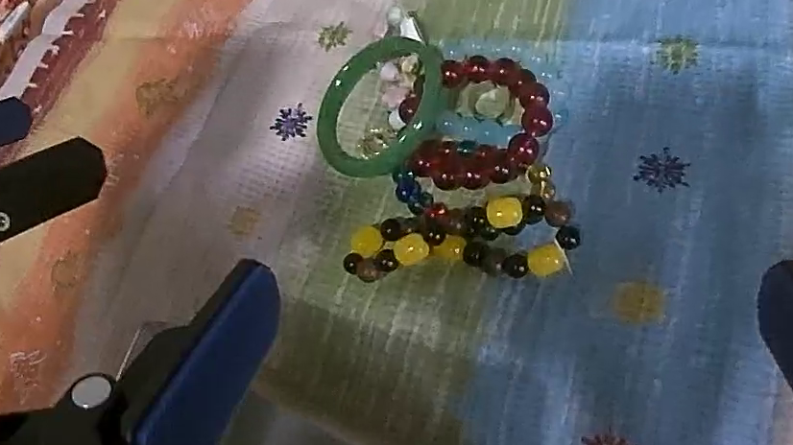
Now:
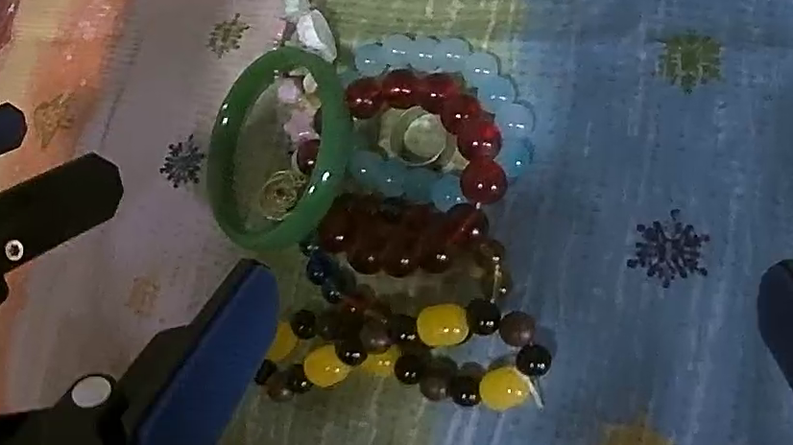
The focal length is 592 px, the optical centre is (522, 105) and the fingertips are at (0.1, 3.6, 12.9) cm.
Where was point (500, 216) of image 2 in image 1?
[545, 151]
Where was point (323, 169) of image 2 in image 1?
[418, 119]
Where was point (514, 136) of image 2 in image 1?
[556, 100]
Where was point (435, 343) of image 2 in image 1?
[497, 225]
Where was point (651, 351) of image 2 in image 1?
[650, 232]
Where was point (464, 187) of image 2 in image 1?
[522, 126]
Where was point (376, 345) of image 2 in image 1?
[454, 227]
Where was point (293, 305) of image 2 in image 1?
[379, 218]
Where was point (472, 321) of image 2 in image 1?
[526, 208]
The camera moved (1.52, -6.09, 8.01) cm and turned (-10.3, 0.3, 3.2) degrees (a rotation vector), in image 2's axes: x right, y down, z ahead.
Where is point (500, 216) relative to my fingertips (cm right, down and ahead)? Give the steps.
In image 1: (545, 151)
Lens distortion: small
Without the rotation = (545, 151) rotated by (10.3, -0.3, -3.2) degrees = (541, 43)
Shift in y = 43 - 216 = -173 px
Pixels from centre = 43 - 105 = -62 px
Depth = (focal length × move down - pixels from centre × move ahead) / shift = (592 × (-6.09) - (-62) × 8.01) / (-173) = (-3605.28 - (-496.62)) / (-173) = -3108.66 / (-173) = 18.0 cm
Right of the camera = (x - centre x) × depth / focal length = (500 - 522) × 18.0 / 592 = -0.7 cm
Down from the camera = (y - centre y) × depth / focal length = (216 - 105) × 18.0 / 592 = 3.4 cm
Offset = (right, down, depth) - fingertips = (-0.7, 3.4, 18.0) - (0.1, 3.6, 12.9) = (-0.8, -0.2, 5.1) cm
Between the fingers? no
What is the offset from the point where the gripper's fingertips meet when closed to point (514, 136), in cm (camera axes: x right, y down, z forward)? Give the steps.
In image 1: (556, 100)
Lens distortion: small
Without the rotation = (556, 100) rotated by (10.3, -0.3, -3.2) degrees = (550, -10)
Shift in y = -10 - 136 = -146 px
Pixels from centre = -10 - 105 = -115 px
Depth = (focal length × move down - pixels from centre × move ahead) / shift = (592 × (-6.09) - (-115) × 8.01) / (-146) = (-3605.28 - (-921.15)) / (-146) = -2684.13 / (-146) = 18.4 cm
Right of the camera = (x - centre x) × depth / focal length = (514 - 522) × 18.4 / 592 = -0.2 cm
Down from the camera = (y - centre y) × depth / focal length = (136 - 105) × 18.4 / 592 = 1.0 cm
Offset = (right, down, depth) - fingertips = (-0.2, 1.0, 18.4) - (0.1, 3.6, 12.9) = (-0.3, -2.6, 5.5) cm
Between the fingers? no
